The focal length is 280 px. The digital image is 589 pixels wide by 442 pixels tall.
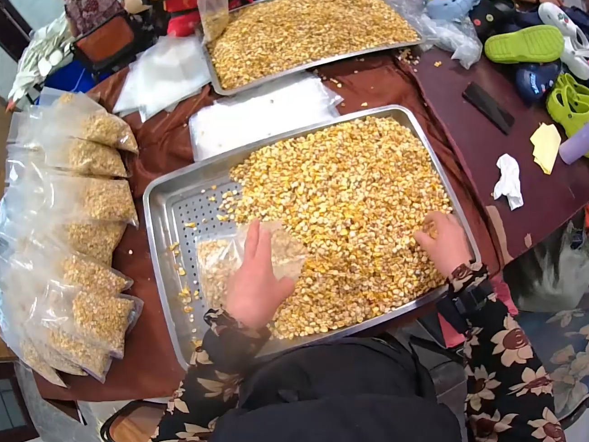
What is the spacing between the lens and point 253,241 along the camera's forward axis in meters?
0.369

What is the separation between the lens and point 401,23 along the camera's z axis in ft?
2.002

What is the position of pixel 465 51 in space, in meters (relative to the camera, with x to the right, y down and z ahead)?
(0.471, -0.473, 0.563)

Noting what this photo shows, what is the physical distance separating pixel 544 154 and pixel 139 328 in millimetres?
1119

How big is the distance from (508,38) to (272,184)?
2.909ft

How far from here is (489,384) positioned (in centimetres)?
25.7

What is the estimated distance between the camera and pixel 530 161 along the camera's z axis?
1.759 feet

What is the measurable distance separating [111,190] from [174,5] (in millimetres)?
625

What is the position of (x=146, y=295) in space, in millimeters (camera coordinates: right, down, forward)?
(-319, 159, 525)

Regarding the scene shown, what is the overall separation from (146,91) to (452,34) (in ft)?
2.969

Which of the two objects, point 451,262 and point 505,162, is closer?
point 451,262

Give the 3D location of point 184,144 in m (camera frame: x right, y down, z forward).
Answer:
(-0.254, -0.176, 0.593)

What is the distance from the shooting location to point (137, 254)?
0.554 meters

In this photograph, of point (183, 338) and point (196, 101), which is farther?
point (196, 101)

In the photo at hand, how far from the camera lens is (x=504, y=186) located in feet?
1.643

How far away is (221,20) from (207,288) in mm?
659

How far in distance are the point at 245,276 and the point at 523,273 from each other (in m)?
1.086

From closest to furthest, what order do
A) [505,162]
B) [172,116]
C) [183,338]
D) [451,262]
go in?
1. [451,262]
2. [183,338]
3. [505,162]
4. [172,116]

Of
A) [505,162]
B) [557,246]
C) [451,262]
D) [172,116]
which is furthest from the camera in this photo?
[557,246]

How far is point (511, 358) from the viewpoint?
0.241 meters

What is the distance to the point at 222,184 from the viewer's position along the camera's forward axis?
22.10 inches

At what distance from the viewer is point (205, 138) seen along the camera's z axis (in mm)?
568

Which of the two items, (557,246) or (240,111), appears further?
(557,246)
